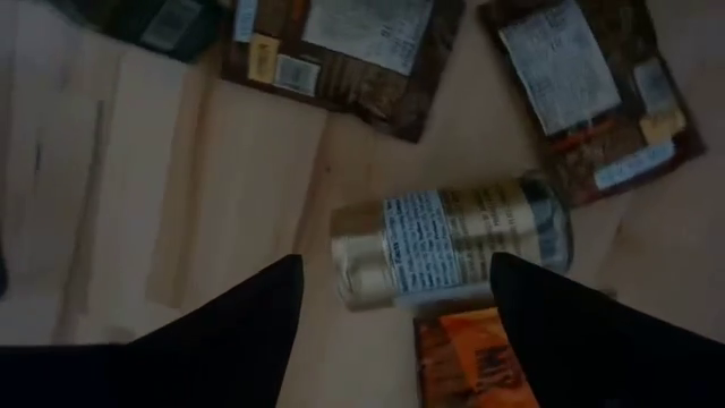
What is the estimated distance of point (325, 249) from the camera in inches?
9.37

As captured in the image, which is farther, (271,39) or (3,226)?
(3,226)

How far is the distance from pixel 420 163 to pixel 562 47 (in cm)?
9.7

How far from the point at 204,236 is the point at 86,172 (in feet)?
0.295

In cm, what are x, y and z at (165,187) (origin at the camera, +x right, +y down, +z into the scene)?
(-13.1, -1.3, 24.0)

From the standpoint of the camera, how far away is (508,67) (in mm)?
204

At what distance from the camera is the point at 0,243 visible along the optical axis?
26.0 centimetres

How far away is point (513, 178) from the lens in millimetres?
217

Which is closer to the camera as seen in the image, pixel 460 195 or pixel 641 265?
pixel 460 195

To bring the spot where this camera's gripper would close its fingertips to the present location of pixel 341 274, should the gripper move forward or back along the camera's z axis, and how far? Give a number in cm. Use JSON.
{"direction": "forward", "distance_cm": 8.3}

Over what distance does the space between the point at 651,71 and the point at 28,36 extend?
368mm

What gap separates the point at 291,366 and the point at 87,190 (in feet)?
0.605

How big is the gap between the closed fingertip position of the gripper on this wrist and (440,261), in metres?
0.076

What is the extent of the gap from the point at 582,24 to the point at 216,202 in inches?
9.29

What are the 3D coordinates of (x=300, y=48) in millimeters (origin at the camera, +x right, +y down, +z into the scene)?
(-36, -88, 202)

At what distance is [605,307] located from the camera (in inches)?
2.79

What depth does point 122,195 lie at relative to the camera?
244 millimetres

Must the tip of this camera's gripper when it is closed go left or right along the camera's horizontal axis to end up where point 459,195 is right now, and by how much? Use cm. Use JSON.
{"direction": "right", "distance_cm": 3.9}

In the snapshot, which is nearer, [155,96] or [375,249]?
[375,249]

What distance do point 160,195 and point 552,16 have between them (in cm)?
25.8

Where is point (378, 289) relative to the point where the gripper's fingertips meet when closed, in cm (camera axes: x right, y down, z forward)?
(-0.3, 2.3, 7.9)

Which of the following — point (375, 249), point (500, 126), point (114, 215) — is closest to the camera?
point (375, 249)

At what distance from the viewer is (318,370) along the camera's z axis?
25.7 cm

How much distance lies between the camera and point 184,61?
0.214 meters

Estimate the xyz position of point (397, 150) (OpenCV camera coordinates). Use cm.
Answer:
(1.9, -3.4, 22.1)

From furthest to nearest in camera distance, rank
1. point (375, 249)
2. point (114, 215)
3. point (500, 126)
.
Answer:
point (114, 215)
point (500, 126)
point (375, 249)

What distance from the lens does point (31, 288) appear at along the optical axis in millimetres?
266
